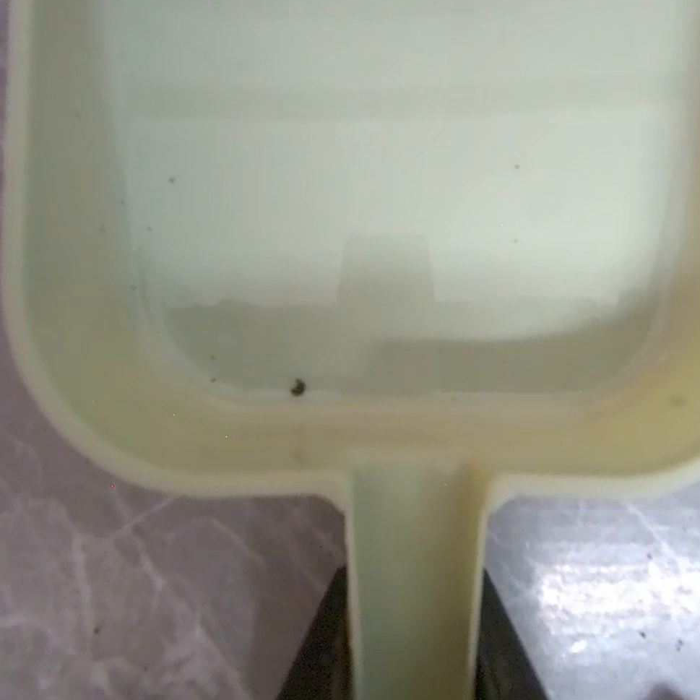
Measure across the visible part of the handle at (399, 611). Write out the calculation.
True size ~ 1.8 cm
Edge pixels: (352, 611), (477, 611)
Size in pixels = 477 - 352 = 125 px
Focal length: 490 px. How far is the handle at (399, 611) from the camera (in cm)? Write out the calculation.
Depth = focal length * true size / size in pixels = 490 * 1.8 / 125 = 7.1 cm
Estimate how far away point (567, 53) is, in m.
0.10
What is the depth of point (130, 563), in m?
0.10
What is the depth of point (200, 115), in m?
0.09
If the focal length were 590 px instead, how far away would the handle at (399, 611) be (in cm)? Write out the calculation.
Depth = focal length * true size / size in pixels = 590 * 1.8 / 125 = 8.5 cm
